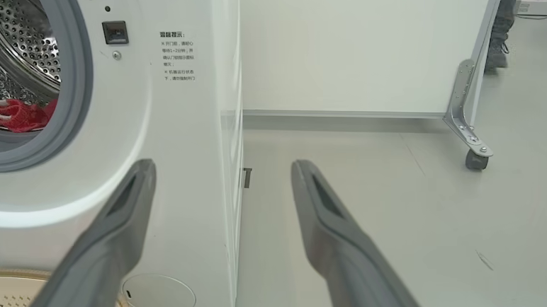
> Estimate depth: point (335,8). I need it in m.
0.81 m.
> Camera-to-point (401,8) range (m)?
0.81 m.
> What distance separates point (0,115) from the camera (m)?
0.38 m.
> For this image, determine the depth of point (506,172). I need it in m.
0.90 m.
> Compare the depth of point (440,119) and point (58,134). Which is farther?
Point (440,119).
